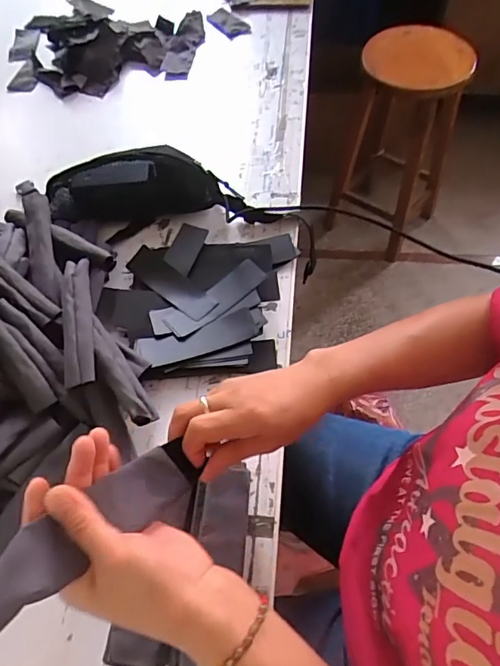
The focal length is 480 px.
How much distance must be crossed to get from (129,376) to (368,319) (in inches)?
44.35

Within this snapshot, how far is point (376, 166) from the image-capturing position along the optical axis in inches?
68.13

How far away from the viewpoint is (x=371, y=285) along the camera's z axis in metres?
1.620

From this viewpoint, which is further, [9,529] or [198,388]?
[198,388]

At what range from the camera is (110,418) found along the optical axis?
0.570 m

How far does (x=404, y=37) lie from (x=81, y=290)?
3.809ft

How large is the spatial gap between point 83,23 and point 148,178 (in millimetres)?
541

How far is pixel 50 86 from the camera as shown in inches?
38.67

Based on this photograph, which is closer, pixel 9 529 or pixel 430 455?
pixel 430 455

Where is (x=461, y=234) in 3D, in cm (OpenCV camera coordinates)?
(78.7, -36.6, 177.8)

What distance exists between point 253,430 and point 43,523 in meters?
0.159

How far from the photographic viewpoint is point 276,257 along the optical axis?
0.715 m

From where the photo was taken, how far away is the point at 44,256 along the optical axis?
666 millimetres

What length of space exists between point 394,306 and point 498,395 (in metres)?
1.309

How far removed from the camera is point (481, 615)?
0.254 metres

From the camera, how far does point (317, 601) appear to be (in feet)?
1.951

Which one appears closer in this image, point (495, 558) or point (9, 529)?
point (495, 558)

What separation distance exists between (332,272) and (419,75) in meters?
0.623

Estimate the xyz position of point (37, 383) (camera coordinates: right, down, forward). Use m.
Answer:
(-0.252, 0.060, 0.567)

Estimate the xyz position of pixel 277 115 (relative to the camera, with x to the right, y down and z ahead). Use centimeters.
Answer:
(5.3, -41.8, 91.8)

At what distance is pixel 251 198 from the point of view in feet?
2.595

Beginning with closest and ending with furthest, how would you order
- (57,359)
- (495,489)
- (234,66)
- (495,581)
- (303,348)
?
(495,581)
(495,489)
(57,359)
(234,66)
(303,348)

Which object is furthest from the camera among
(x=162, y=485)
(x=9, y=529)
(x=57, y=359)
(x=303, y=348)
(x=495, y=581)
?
(x=303, y=348)
